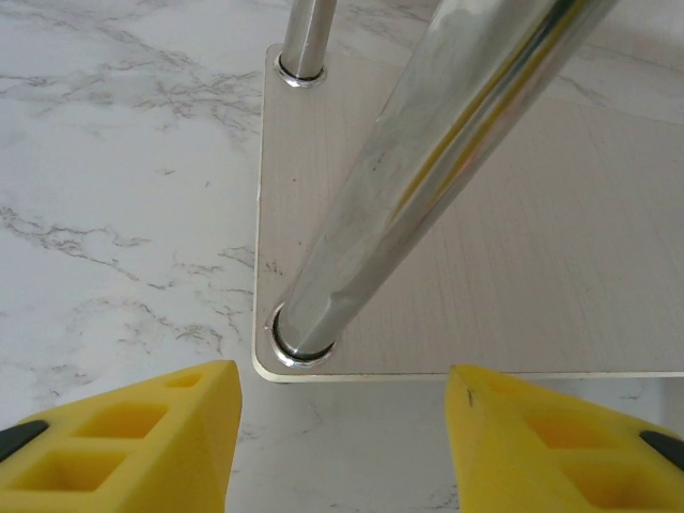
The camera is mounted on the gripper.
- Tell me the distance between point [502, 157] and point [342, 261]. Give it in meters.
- Close to 0.201 meters.
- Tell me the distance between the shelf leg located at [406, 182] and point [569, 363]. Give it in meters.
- Close to 0.187 meters.
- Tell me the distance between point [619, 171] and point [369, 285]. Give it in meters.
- Close to 0.269 meters.
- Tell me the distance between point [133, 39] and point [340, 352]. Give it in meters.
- Close to 0.286 meters.
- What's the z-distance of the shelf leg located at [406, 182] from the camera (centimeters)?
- About 6.9 centimeters from the camera.
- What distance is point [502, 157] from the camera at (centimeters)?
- About 26.4 centimeters from the camera.
